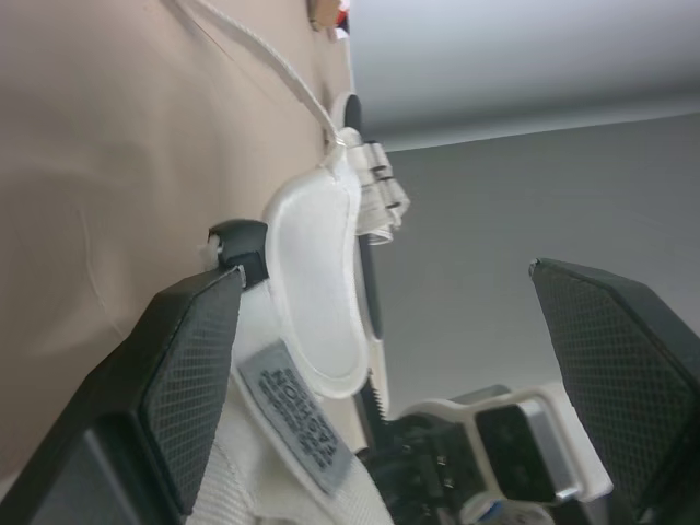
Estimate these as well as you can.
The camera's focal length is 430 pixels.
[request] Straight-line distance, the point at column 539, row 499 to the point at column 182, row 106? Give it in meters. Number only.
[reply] 0.194
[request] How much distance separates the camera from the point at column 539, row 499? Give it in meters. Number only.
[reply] 0.163
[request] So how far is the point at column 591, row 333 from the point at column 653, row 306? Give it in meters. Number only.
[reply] 0.012
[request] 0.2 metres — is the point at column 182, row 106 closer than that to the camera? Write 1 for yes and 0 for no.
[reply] 1
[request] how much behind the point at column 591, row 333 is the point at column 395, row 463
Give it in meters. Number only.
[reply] 0.112
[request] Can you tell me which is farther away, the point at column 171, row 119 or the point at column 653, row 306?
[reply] point at column 171, row 119
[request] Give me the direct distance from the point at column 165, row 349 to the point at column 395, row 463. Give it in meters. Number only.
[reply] 0.158
